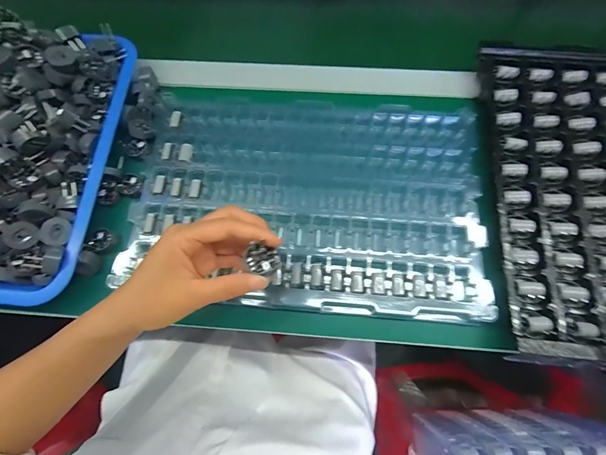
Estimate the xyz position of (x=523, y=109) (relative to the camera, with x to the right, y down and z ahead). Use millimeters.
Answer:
(250, -133, 342)

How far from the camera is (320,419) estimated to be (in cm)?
40.3

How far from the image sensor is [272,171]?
0.34 meters

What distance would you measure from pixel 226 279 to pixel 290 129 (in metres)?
0.21

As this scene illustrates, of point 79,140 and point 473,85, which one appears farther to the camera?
point 473,85

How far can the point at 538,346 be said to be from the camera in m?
0.26

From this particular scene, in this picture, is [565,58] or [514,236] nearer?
[514,236]

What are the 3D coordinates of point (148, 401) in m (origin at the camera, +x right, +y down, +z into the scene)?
(-0.187, 0.210, 0.365)

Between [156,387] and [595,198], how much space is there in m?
0.54

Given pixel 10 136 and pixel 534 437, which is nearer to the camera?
pixel 10 136

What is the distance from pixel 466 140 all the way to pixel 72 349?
0.42 meters

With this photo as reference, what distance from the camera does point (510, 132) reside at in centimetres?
33.9

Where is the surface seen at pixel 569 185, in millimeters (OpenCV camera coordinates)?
(278, -43, 314)

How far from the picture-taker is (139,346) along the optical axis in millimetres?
462

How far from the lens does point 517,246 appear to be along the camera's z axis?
0.990 ft

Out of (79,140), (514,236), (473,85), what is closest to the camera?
(514,236)

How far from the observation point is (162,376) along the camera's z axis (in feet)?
1.28

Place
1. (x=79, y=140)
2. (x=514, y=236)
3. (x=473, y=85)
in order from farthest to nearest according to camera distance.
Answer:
(x=473, y=85) → (x=79, y=140) → (x=514, y=236)

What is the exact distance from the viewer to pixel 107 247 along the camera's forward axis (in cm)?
33.1

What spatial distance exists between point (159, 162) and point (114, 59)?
0.16 m

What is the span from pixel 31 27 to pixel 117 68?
0.09 m

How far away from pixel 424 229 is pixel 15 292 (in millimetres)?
421

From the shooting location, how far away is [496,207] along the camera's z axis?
31.1 centimetres
